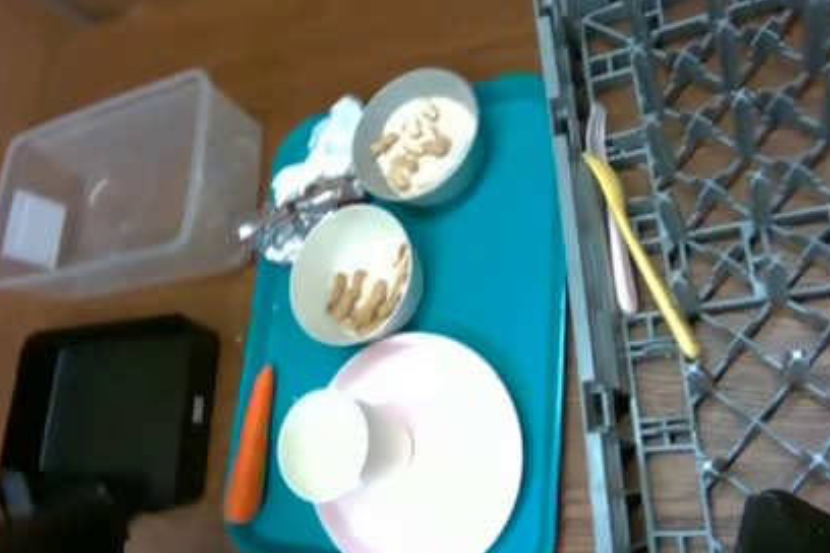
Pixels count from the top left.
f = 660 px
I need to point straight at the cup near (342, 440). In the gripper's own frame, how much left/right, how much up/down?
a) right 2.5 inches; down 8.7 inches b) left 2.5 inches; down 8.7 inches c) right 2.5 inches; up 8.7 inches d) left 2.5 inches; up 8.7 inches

b

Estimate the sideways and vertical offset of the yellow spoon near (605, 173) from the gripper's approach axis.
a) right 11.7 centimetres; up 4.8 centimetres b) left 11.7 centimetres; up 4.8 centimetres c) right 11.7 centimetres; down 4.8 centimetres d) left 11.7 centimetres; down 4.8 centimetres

c

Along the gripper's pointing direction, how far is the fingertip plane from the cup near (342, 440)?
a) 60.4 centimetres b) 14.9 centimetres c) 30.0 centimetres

c

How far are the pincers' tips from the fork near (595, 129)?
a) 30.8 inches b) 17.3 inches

b

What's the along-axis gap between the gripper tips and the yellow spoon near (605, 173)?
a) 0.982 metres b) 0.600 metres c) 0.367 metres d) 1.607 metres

c

